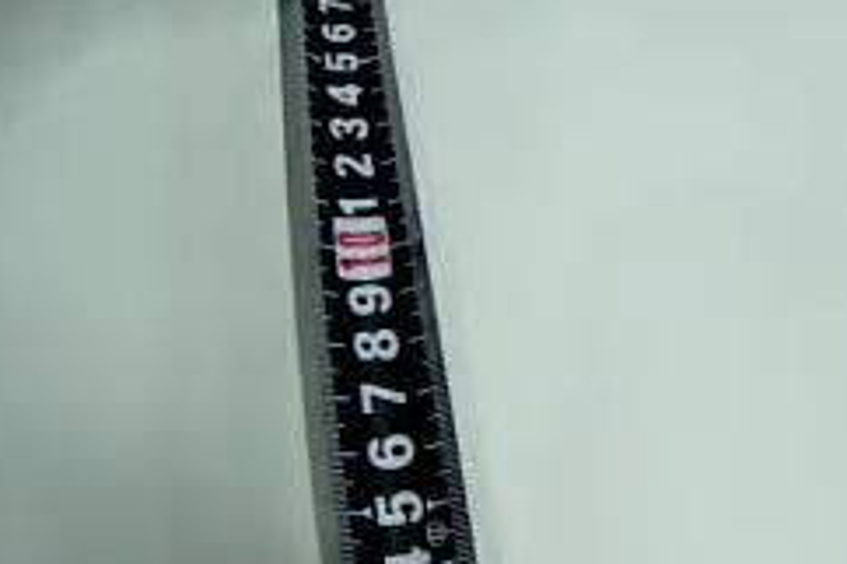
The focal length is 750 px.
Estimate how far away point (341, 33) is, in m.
0.155
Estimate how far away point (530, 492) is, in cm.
13.7
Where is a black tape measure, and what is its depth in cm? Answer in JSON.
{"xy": [390, 481], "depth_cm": 12.5}
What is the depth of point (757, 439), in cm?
13.8
